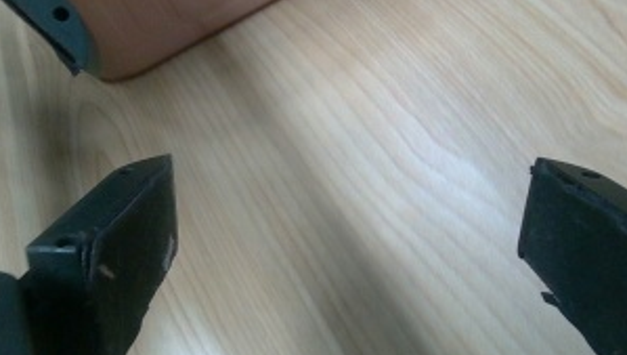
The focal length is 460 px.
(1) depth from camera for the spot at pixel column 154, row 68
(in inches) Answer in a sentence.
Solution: The spot at pixel column 154, row 68 is at a depth of 9.3 inches.
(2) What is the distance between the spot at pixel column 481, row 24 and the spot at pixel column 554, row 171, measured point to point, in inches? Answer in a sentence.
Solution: From the spot at pixel column 481, row 24 to the spot at pixel column 554, row 171 it is 5.6 inches.
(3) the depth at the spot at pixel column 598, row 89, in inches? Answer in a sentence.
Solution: The estimated depth of the spot at pixel column 598, row 89 from the camera is 7.0 inches.
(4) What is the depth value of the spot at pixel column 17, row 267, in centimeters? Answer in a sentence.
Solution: The spot at pixel column 17, row 267 lies at roughly 19.1 centimeters from the camera.
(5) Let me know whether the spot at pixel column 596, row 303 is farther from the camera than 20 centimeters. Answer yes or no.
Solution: no
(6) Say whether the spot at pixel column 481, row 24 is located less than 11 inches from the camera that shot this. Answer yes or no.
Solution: yes
